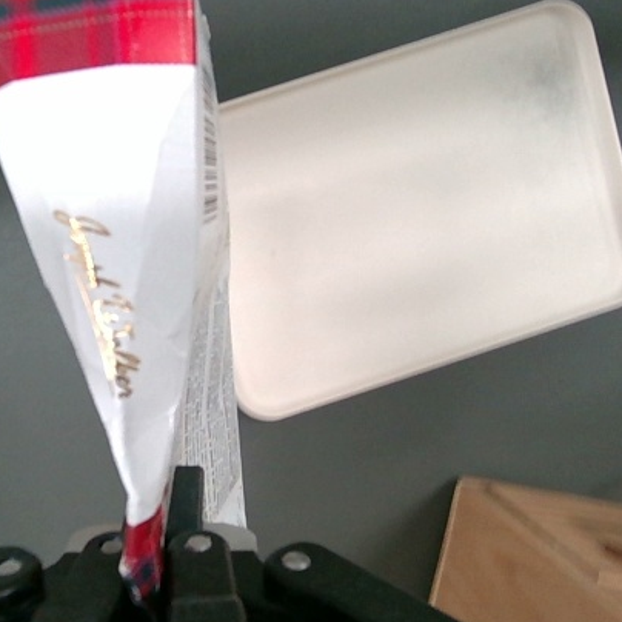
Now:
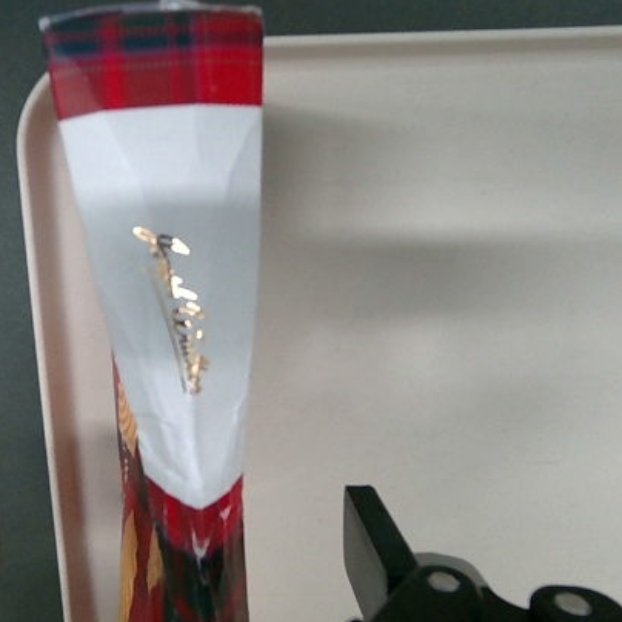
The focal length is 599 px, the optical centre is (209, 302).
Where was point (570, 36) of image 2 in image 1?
[366, 60]
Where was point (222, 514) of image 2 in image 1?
moved
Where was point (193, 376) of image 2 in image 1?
moved
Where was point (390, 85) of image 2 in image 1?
[298, 100]
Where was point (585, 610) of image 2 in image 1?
on the gripper
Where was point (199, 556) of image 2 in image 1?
moved
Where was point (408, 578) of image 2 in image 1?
on the gripper
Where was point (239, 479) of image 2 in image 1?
moved
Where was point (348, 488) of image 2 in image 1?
on the gripper
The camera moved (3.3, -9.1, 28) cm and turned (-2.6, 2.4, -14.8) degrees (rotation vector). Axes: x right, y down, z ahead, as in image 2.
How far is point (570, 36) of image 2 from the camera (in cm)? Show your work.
In image 1: (366, 60)
Lens distortion: small
With the camera's turn undone = (366, 60) rotated by (2.6, -2.4, 14.8) degrees = (402, 77)
Parallax in x = 402 - 570 = -168 px
Pixels from centre = 402 - 209 = 193 px
Depth = (focal length * move right - pixels from centre * move ahead) / parallax = (599 * 3.3 - 193 * 28) / (-168) = (1976.7 - 5404) / (-168) = -3427.3 / (-168) = 20.4 cm
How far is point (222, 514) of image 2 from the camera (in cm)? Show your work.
In image 1: it moved, so can't triangulate
Depth: about 10.9 cm
